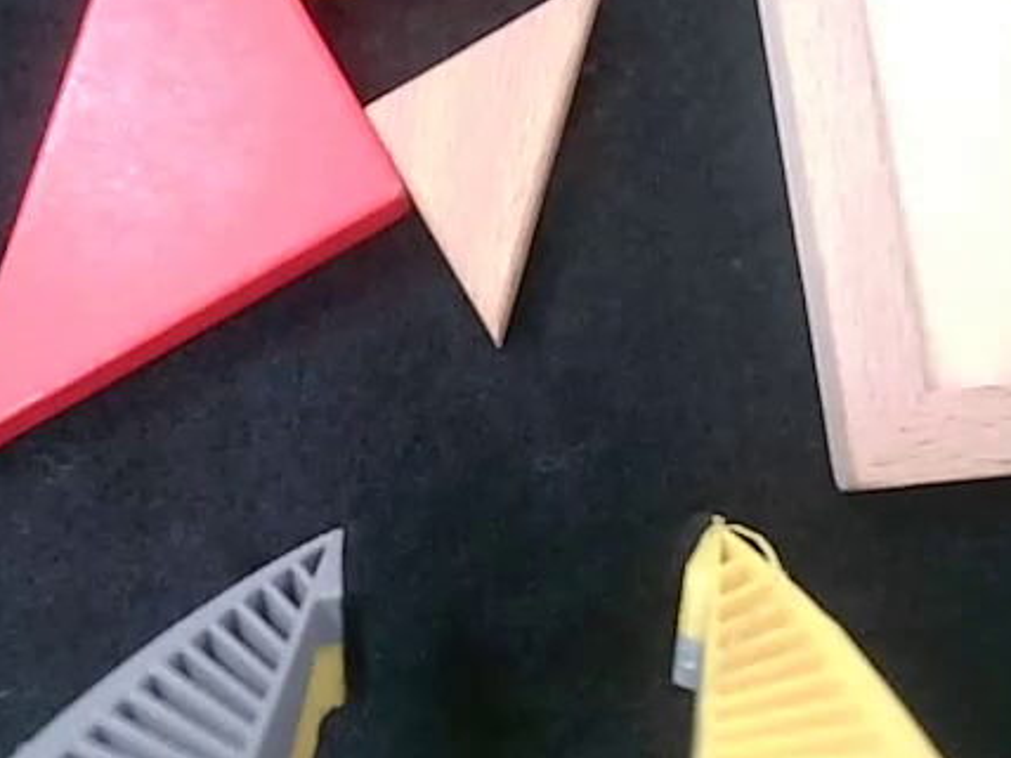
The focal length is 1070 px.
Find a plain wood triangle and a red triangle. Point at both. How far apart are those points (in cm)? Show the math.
Plain wood triangle: pixel (492, 128), depth ≈ 13.9 cm
Red triangle: pixel (161, 166), depth ≈ 13.9 cm
Difference in the image plane ≈ 4.3 cm
Depth difference = 13.9 - 13.9 = 0.0 cm
Total distance = √(difference in the image plane² + depth difference²) = √(4.3² + 0.0²) = 4.3 cm
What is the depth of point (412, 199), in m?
0.140
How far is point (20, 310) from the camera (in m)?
0.140
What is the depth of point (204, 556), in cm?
13.9
